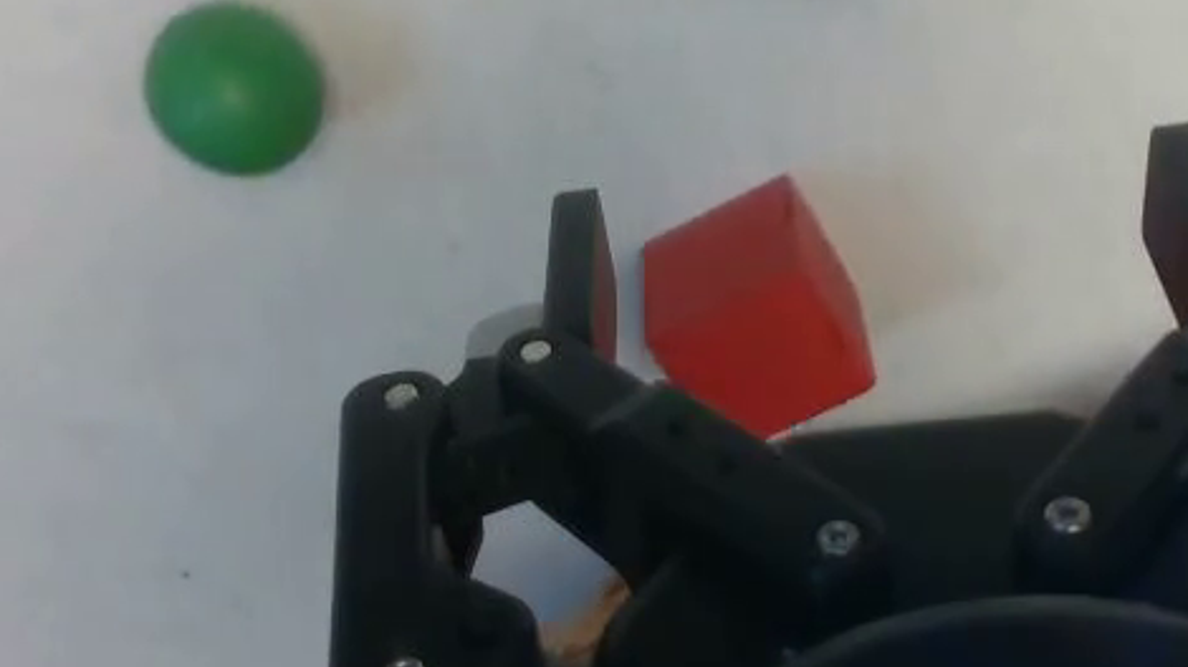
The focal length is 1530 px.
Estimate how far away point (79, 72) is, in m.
0.417
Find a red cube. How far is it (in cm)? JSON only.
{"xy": [754, 322], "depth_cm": 41.5}
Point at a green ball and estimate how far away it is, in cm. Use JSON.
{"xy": [233, 82], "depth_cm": 38.0}
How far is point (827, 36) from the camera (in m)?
0.417
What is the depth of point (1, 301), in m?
0.462
